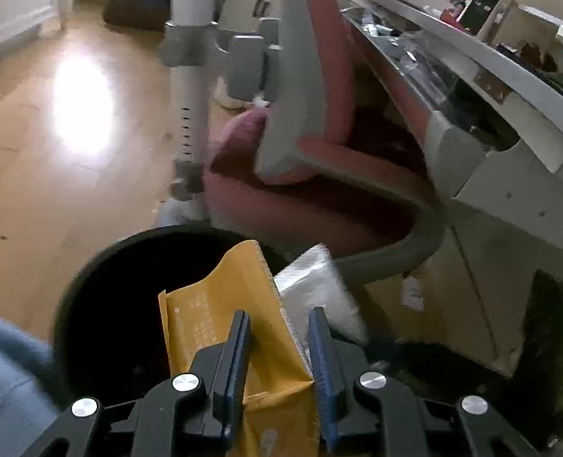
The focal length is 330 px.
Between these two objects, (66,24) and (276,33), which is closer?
(276,33)

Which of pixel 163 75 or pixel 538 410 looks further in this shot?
pixel 163 75

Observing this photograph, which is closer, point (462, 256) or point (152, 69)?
point (462, 256)

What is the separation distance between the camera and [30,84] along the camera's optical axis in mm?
1186

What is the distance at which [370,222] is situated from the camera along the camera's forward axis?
486 mm

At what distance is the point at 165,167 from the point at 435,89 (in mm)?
1000

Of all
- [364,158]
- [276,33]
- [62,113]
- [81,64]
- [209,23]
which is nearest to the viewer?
[364,158]

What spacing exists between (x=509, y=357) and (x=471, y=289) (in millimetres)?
231

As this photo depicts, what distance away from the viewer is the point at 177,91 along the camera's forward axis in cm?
55.9

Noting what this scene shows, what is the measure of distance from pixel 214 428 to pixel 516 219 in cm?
32.9

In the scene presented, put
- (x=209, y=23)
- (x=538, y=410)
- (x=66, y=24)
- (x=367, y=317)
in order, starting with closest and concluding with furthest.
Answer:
(x=538, y=410), (x=209, y=23), (x=367, y=317), (x=66, y=24)

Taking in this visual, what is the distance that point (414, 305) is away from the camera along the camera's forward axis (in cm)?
103.0

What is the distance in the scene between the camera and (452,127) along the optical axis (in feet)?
0.727

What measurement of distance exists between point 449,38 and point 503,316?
595 millimetres

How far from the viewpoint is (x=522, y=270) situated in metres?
0.568

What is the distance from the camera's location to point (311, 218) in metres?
0.496

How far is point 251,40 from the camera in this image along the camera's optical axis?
1.308 feet

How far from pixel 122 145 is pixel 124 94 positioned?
0.437 m

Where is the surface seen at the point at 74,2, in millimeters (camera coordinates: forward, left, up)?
(2265, 2037, 2263)

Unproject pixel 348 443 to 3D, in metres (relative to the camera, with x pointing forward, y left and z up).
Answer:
(0.062, -0.015, -0.048)

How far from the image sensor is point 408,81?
11.62 inches

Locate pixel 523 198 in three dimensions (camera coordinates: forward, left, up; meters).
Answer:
(0.252, -0.226, 0.030)

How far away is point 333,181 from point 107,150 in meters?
0.925
